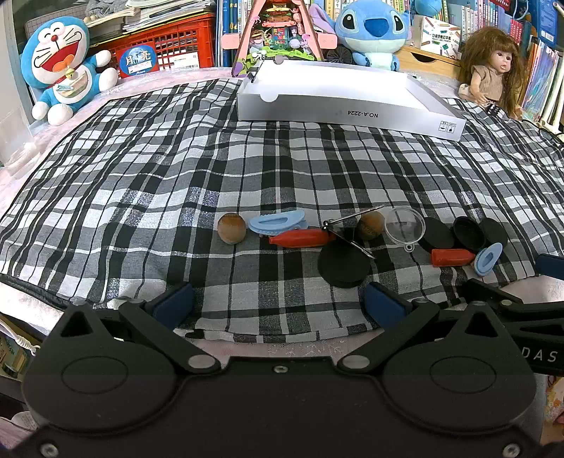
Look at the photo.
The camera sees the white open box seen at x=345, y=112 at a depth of 22 cm.
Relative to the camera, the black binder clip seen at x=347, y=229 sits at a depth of 14 cm.
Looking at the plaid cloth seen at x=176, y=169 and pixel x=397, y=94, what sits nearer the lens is the plaid cloth seen at x=176, y=169.
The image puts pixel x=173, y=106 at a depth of 27 cm.
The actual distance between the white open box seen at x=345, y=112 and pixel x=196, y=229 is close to 21 cm.
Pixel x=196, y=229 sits 14 cm from the camera.
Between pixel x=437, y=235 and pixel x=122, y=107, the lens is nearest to pixel x=437, y=235.
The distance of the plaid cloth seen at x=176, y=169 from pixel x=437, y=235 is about 23 cm.
